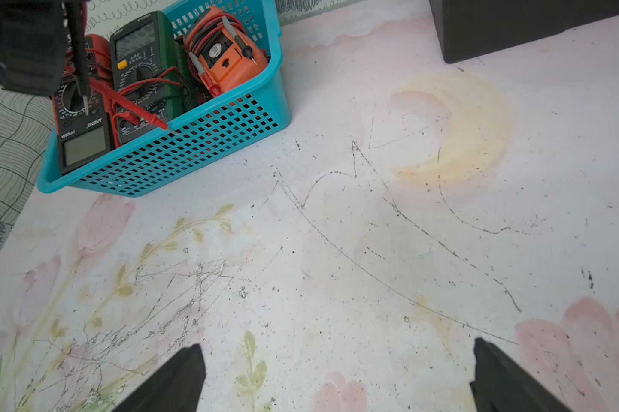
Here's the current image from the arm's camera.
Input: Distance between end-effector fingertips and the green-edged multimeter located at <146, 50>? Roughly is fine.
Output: 17 inches.
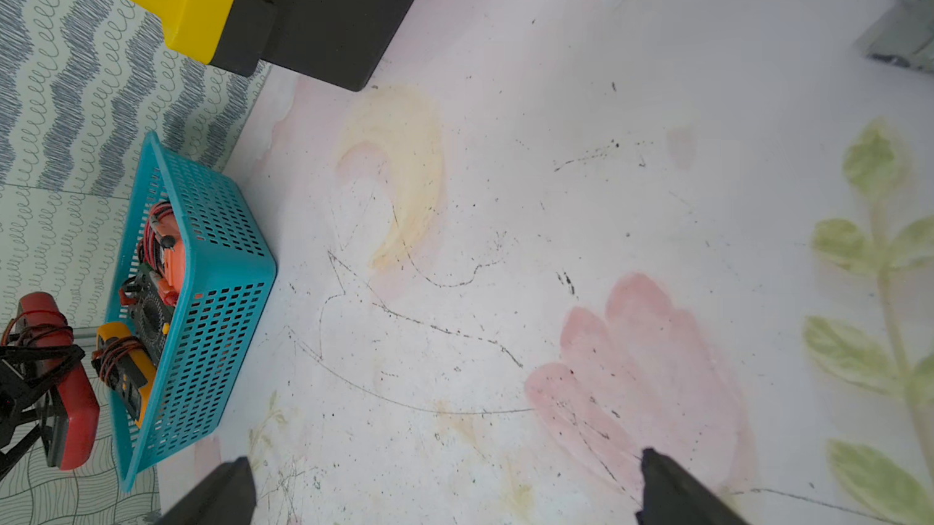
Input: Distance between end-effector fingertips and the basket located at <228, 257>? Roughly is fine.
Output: 16 inches.
